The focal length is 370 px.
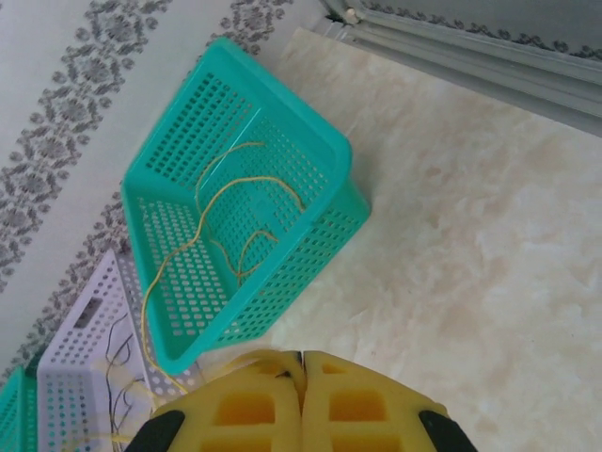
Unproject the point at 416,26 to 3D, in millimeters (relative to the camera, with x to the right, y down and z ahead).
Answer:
(139, -246, 444)

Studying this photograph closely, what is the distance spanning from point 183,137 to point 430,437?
0.54 m

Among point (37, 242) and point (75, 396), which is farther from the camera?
point (75, 396)

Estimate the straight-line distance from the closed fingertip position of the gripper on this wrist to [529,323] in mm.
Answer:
226

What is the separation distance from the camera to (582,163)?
262 millimetres

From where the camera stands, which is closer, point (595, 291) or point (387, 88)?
point (595, 291)

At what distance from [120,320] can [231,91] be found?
41.8 centimetres

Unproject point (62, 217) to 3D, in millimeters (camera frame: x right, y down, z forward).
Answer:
(-353, -19, 542)

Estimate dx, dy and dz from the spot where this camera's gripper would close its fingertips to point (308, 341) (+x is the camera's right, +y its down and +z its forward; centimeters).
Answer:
(0.6, 7.6, 27.6)

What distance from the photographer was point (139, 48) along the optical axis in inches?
18.57

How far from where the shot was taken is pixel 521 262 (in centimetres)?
26.8

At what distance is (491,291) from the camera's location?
275 mm

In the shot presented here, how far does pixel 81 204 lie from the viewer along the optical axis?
54.6 centimetres

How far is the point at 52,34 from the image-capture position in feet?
1.39

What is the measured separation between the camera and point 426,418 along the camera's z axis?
0.201 feet

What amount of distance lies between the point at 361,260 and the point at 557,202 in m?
0.17

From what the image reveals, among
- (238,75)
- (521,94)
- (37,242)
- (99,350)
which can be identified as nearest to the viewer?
(521,94)

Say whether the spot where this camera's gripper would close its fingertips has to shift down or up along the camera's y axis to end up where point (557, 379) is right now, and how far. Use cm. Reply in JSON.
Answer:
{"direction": "down", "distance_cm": 6.0}

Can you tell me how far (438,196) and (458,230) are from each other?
38 millimetres

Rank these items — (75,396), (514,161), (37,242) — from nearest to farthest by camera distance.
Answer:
(514,161)
(37,242)
(75,396)

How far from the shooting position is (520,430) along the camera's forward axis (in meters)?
0.24

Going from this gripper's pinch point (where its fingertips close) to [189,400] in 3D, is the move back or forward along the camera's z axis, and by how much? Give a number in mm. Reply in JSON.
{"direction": "back", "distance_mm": 26}

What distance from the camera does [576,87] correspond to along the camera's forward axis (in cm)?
30.7

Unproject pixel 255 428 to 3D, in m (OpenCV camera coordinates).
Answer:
(-0.007, 0.032, 0.059)

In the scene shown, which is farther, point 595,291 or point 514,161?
point 514,161

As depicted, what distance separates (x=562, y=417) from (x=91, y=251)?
2.057 feet

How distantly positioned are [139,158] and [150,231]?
0.408 ft
